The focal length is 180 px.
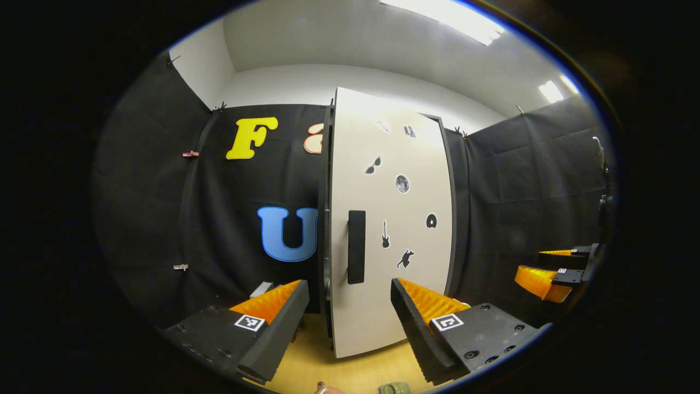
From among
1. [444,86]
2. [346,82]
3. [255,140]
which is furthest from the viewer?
[444,86]

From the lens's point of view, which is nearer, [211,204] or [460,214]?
[211,204]

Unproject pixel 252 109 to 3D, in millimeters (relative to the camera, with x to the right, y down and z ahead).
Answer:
(-649, -691, 918)

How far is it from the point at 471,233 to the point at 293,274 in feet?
3.878

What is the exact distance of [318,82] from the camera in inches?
44.64

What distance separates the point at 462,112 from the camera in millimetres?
1346

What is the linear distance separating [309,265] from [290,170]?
22.93 inches

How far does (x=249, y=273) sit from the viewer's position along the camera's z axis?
2.477 feet

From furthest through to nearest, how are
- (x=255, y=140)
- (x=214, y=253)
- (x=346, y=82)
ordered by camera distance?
(x=346, y=82) → (x=255, y=140) → (x=214, y=253)

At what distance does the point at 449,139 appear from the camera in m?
1.129

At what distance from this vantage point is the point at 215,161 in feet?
2.630

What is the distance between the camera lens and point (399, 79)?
1292 mm

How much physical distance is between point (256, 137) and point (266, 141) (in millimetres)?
78

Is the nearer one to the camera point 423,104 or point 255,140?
point 255,140

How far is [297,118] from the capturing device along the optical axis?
0.974m

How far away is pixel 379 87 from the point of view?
1.216m

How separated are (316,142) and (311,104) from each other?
37.3cm

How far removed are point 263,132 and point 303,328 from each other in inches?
47.95

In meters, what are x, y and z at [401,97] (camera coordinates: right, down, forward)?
(0.464, -0.999, 1.222)

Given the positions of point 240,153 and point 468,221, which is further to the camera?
point 468,221

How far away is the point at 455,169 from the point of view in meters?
1.087

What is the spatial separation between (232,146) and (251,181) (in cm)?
30.0

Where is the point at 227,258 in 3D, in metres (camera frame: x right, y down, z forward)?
(-0.649, 0.364, 0.735)
